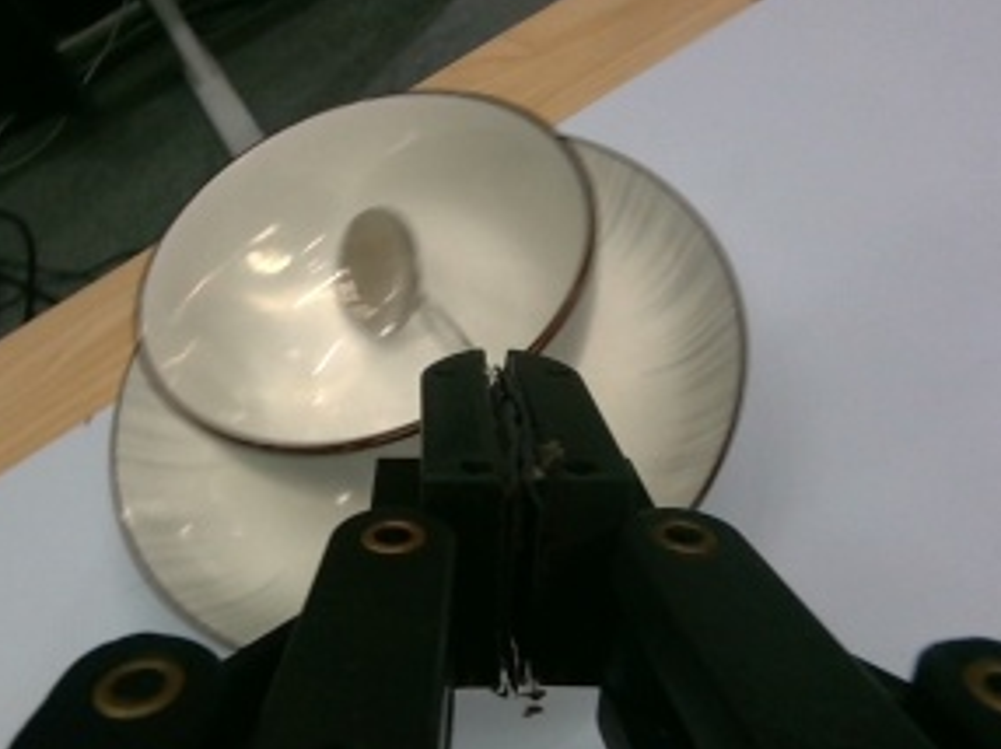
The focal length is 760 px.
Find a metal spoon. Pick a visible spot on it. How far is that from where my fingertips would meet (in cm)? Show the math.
Where the fingertips would meet: pixel (488, 443), depth ≈ 11.4 cm
Metal spoon: pixel (379, 281), depth ≈ 22.1 cm
Ahead = object depth - fingertip depth = 22.1 - 11.4 = 10.7 cm
Right of the fingertips ≈ -2.2 cm
Down from the fingertips ≈ -4.0 cm
Total distance = sqrt(ahead^2 + right^2 + down^2) = sqrt(10.7^2 + (-2.2)^2 + (-4.0)^2) = 11.6 cm
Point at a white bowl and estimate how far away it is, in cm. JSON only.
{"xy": [271, 369], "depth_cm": 21.3}
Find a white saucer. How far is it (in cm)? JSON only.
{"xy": [236, 509], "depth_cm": 22.1}
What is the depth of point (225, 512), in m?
0.220
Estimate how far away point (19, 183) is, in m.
1.592
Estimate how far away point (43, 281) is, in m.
1.393
